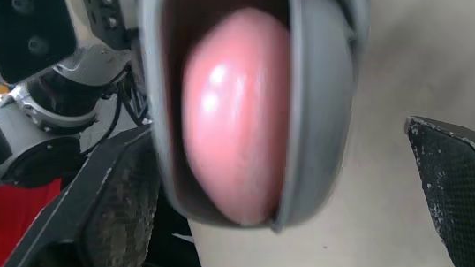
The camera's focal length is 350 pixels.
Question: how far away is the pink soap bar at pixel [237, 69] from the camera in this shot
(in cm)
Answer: 5.9

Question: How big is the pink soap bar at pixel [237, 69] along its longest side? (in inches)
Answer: 1.6

